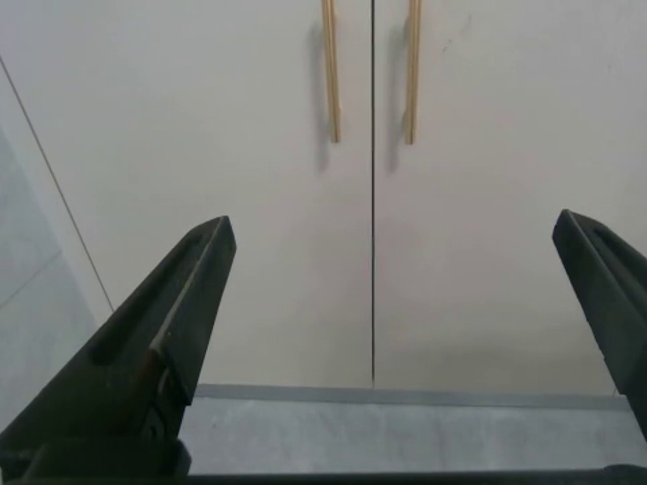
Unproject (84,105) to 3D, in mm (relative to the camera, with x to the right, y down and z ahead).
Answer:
(-270, -155, 516)

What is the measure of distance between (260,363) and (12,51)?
524mm

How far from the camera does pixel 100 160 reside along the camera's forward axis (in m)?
0.553

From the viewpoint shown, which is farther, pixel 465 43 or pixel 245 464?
pixel 245 464

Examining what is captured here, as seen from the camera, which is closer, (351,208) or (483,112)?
(483,112)

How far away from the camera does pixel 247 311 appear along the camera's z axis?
0.668 meters

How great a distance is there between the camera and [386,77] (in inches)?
18.04

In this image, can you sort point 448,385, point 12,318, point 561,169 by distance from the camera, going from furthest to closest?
point 448,385
point 12,318
point 561,169

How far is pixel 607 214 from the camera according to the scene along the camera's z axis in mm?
512

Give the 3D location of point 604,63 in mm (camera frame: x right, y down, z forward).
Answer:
(290, -185, 420)

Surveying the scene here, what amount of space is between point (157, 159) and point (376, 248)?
0.294m

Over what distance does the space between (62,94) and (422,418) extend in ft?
2.439

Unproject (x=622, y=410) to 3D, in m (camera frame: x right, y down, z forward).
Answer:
(0.561, 0.316, 0.751)

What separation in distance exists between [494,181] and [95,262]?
1.822ft

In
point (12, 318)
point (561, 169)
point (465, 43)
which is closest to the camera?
point (465, 43)

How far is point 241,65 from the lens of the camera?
1.539ft

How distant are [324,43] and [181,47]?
15.5 centimetres

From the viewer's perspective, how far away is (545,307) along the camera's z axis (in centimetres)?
60.5

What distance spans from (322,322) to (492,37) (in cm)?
44.4

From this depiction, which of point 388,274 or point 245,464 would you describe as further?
point 245,464

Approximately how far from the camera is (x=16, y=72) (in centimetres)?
50.4

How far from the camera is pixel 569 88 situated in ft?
1.437

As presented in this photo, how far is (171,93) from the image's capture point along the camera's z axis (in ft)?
1.627
